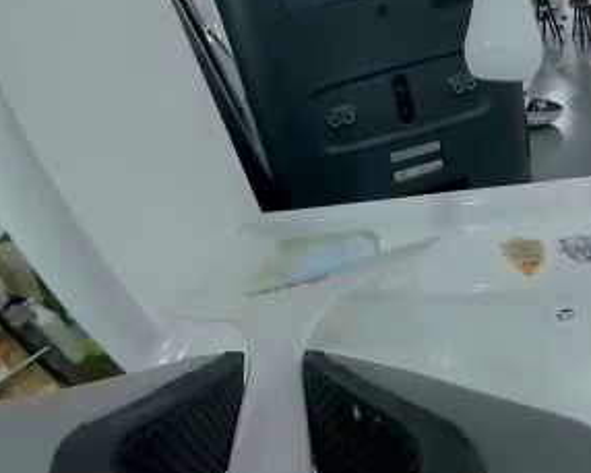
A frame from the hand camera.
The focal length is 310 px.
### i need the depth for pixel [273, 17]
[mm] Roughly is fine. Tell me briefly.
446 millimetres from the camera.

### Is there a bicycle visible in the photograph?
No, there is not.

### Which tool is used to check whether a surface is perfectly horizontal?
A spirit level

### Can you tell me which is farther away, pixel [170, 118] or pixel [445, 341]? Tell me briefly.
Pixel [170, 118] is deeper.

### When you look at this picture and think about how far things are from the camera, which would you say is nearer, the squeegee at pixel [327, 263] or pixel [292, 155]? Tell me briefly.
That would be the squeegee at pixel [327, 263].

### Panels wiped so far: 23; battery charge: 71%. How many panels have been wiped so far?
23 panels

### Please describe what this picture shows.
A gripper with dark, textured pads holds a white squeegee-like tool over a glossy white surface bearing a few stickers, with a dark panel-like object behind it.

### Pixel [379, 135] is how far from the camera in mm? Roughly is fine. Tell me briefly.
That's 545 millimetres.

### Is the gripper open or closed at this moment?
The gripper is closed around the handle of a white tool.

